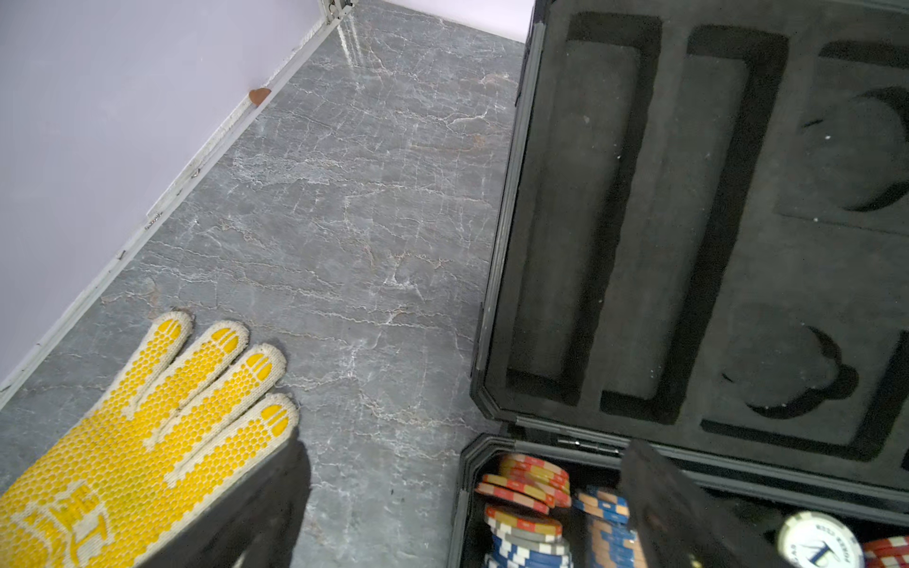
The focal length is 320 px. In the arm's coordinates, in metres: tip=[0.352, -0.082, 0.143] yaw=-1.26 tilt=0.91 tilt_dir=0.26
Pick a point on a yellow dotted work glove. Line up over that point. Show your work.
Yellow dotted work glove: pixel (124, 443)
Going straight down, the gripper lands at: (445, 449)
Offset right in the picture ≈ -0.207 m
Offset up in the picture ≈ 0.004 m
Picture right, in the arm's axes = (cos(yaw), sin(yaw)) = (cos(-1.26), sin(-1.26)) = (0.306, -0.952)
Picture up, in the arm's axes = (-sin(yaw), cos(yaw)) = (0.952, 0.306)
Move = offset right * picture right + offset up * picture up = -0.207 * (0.306, -0.952) + 0.004 * (0.952, 0.306) = (-0.060, 0.198) m
New position = tip + move = (0.352, -0.082) + (-0.060, 0.198) = (0.292, 0.116) m
Length of the move = sqrt((-0.060)^2 + 0.198^2) = 0.207 m
Already lined up (within 0.02 m)? 0.207 >= 0.02, so no
